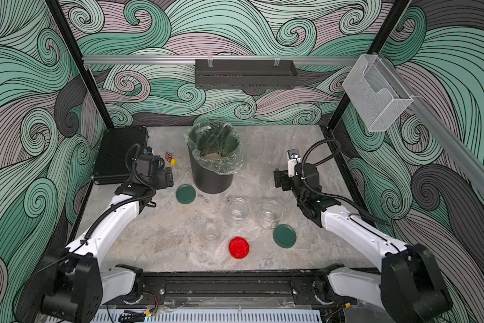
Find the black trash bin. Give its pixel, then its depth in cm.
(209, 181), 95.3 cm
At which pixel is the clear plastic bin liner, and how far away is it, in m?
(217, 147), 1.009 m
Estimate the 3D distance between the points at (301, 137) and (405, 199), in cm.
50.1
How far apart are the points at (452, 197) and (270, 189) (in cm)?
54.7
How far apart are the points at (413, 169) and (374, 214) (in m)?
0.268
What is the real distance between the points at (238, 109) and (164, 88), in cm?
38.6
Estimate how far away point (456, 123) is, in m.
0.645
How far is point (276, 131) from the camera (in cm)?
123.0
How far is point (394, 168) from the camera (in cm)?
86.7
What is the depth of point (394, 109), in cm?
76.8
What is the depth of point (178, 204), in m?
0.956
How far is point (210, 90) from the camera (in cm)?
110.3
